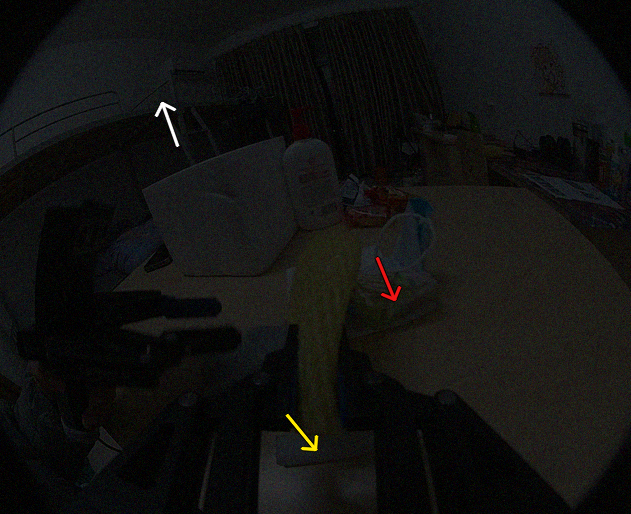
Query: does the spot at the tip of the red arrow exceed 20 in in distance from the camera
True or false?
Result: False.
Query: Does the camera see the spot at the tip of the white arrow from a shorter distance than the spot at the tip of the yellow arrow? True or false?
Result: False.
